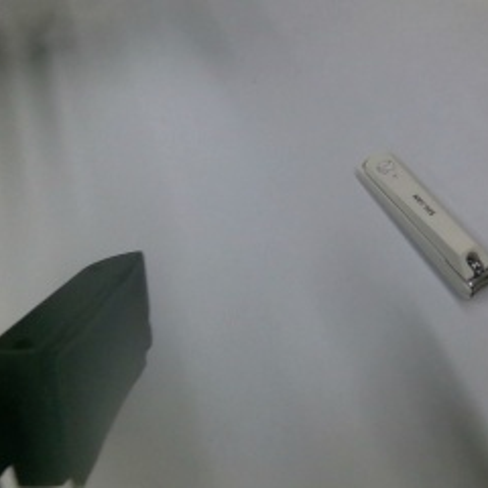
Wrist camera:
Is the white nail clipper seen at (456, 257)'s width under 3.3 centimetres? (Y/N)
=> Y
The white nail clipper seen at (456, 257) is how far from the camera? (Unit: cm) Answer in a sentence.
=> By my estimate, the white nail clipper seen at (456, 257) is 15.2 centimetres from the camera.
Measure the white nail clipper seen at (456, 257) for me, longest side. (Unit: cm) Answer in a sentence.
=> The span of the white nail clipper seen at (456, 257) along its longest direction is 6.8 centimetres.
